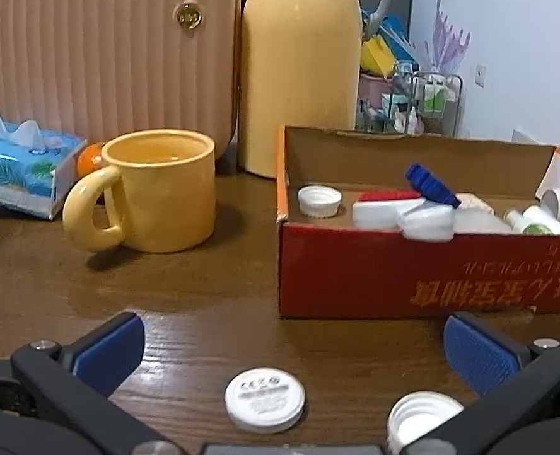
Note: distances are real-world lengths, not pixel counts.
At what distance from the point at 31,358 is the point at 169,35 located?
0.433 meters

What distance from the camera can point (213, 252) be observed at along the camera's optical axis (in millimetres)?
384

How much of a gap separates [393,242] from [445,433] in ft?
0.711

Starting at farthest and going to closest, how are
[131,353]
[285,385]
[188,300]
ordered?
[188,300]
[285,385]
[131,353]

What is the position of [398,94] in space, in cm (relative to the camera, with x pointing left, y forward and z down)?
(-58.6, 222.7, -65.6)

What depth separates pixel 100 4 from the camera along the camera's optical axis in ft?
1.413

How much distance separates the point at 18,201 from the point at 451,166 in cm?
45.0

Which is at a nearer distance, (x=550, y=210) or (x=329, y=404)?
(x=329, y=404)

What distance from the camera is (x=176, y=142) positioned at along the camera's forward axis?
421 millimetres

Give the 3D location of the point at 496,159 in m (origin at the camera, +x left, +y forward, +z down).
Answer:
(-0.244, 0.488, -0.075)

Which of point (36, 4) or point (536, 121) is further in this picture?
point (536, 121)

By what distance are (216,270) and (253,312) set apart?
0.190ft

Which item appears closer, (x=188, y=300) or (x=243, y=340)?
(x=243, y=340)

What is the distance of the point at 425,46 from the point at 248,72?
235.2 centimetres

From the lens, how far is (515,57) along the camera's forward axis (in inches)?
58.48

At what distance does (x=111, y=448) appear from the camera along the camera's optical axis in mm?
62

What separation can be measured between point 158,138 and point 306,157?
0.157 m

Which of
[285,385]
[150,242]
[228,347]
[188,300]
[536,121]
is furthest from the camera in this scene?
[536,121]

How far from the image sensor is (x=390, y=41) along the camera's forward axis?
243.6cm

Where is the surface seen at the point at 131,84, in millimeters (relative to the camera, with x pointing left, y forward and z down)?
(160, 472, -152)

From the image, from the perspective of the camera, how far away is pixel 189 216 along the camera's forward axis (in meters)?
0.373

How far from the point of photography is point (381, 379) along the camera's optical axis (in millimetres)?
261

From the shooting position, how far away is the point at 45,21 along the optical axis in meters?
0.432
